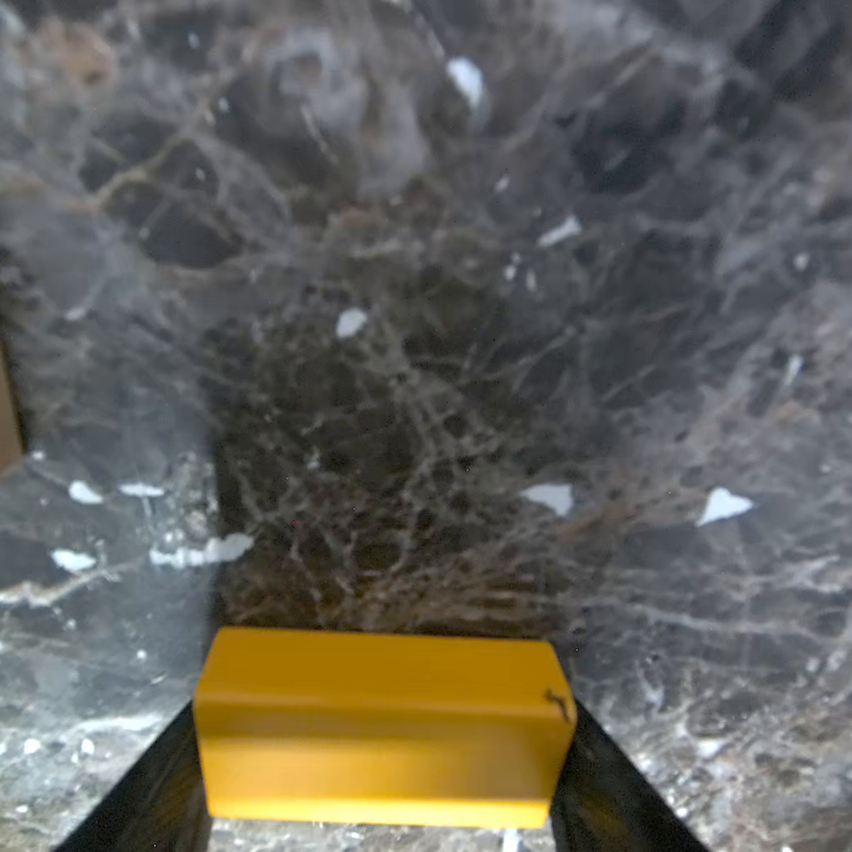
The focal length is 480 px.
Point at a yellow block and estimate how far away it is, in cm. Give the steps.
Pixel: (345, 725)
Opposite edges: (195, 721), (570, 737)
Size in the image = √((570 − 195)² + (737 − 721)²) = 375 px
Actual size ≈ 6.0 cm
Depth = focal length × actual size ÷ size in the image = 480 × 6.0 ÷ 375 = 7.7 cm
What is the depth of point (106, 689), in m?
0.093
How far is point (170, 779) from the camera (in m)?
0.070
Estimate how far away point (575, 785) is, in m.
0.079
